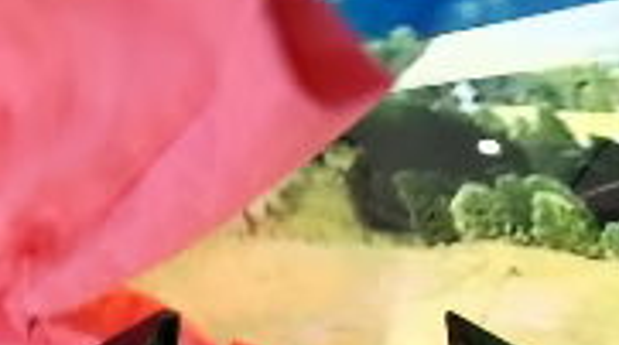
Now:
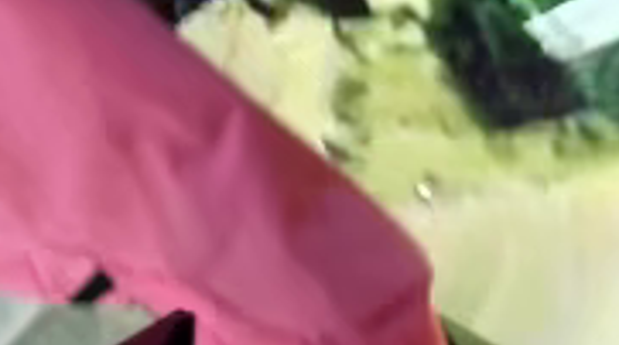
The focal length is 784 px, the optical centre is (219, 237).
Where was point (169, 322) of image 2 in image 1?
on the gripper
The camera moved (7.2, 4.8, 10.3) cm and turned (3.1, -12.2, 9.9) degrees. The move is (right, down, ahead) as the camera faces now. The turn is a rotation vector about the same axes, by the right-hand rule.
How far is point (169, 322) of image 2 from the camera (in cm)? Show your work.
Same point in image 1: it moves with the camera, so can't triangulate
Depth by eye ≈ 15.9 cm
